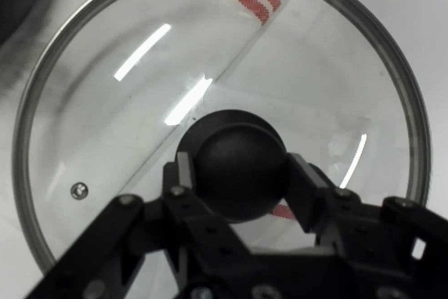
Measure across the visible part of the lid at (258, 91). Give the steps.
Physical span ≈ 23.9 cm
Edge pixels: (14, 135), (408, 65)
Span in pixels = √((408 - 14)² + (135 - 65)²) = 400 px
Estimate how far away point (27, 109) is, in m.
0.20
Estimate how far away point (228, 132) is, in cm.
16.3
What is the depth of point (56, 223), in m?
0.26
